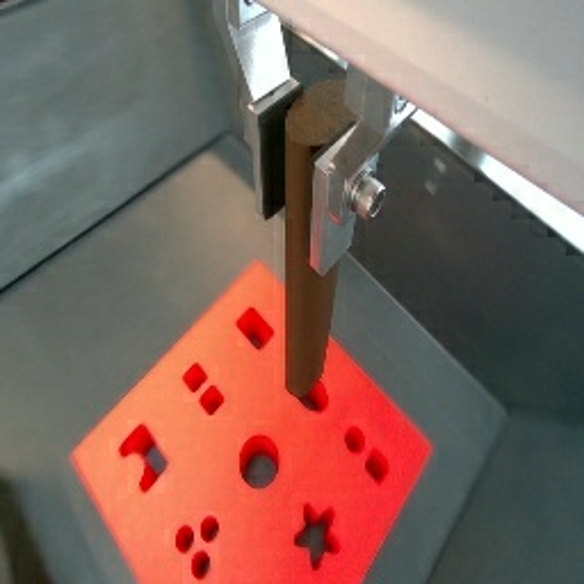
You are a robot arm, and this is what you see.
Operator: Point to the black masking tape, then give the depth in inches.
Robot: I don't see the black masking tape anywhere in the frame.
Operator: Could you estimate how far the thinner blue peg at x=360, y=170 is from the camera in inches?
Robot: No thinner blue peg in view, so I can't say.
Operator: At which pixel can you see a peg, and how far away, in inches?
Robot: x=309, y=299, 7.3 inches
